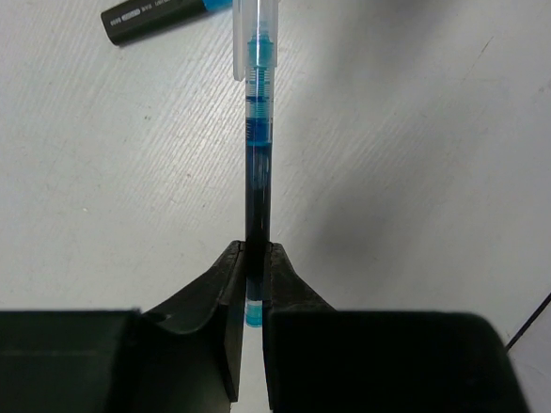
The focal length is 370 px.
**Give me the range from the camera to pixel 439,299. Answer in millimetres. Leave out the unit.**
297

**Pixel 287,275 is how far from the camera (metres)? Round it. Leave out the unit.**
0.10

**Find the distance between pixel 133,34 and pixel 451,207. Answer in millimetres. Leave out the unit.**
267

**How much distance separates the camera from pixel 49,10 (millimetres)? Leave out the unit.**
268

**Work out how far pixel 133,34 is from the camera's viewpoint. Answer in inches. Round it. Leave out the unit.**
10

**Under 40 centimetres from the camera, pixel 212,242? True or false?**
true

